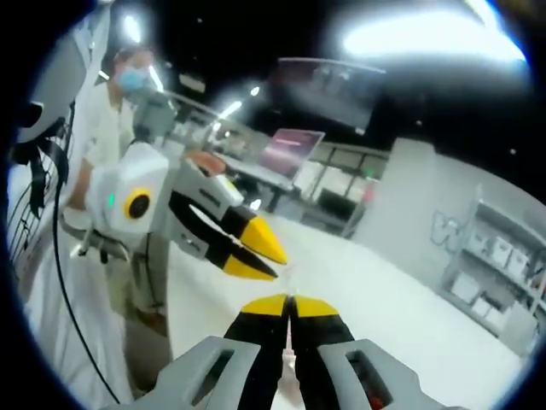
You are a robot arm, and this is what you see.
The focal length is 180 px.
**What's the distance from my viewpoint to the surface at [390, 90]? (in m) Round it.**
1.8 metres.

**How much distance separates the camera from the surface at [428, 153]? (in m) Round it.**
2.2 metres.

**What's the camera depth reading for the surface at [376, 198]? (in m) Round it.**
2.7 metres.

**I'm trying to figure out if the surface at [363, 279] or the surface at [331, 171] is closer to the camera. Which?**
The surface at [363, 279].

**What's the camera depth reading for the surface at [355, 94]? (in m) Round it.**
0.6 metres.

